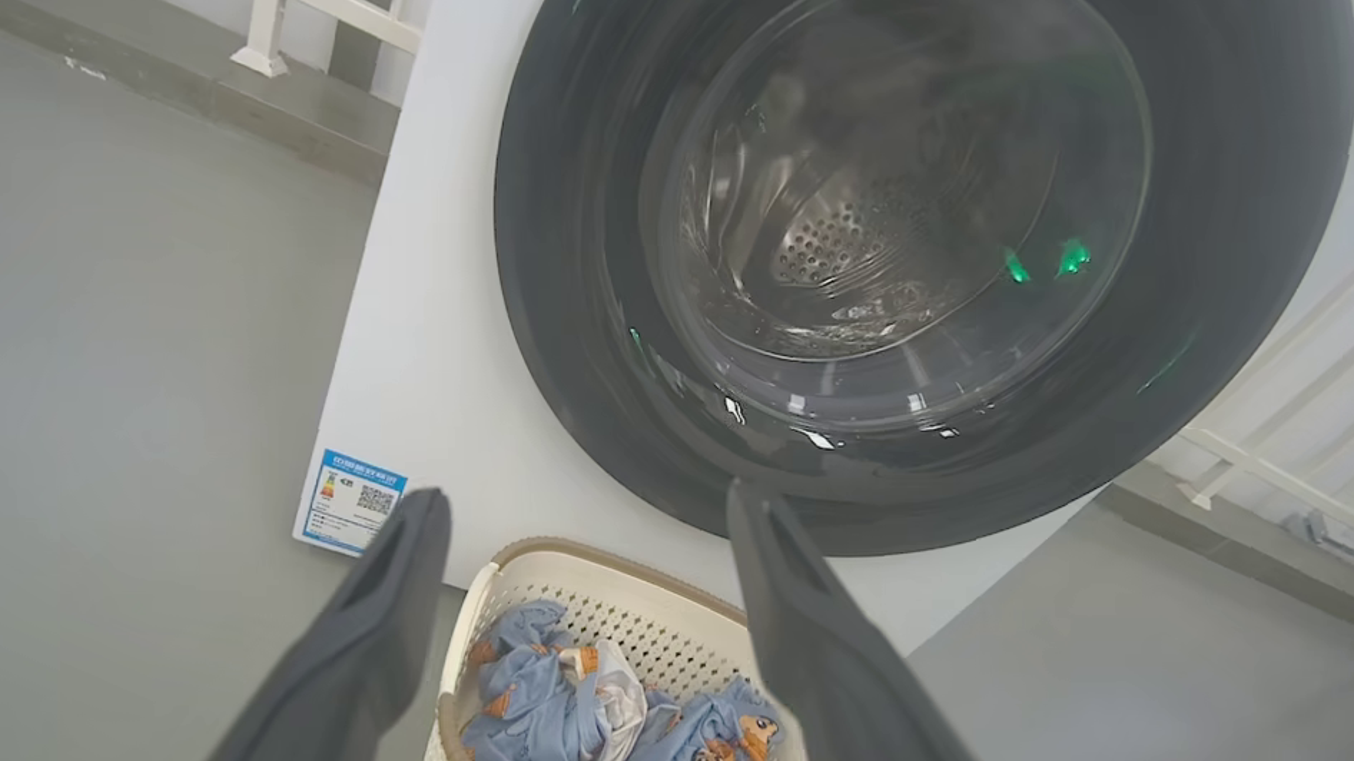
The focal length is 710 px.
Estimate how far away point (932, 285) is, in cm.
48.1
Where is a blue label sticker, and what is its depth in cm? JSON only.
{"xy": [358, 489], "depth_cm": 53.4}
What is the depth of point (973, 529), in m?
0.499
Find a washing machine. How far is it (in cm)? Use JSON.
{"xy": [868, 168], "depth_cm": 44.1}
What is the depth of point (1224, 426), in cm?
133.5
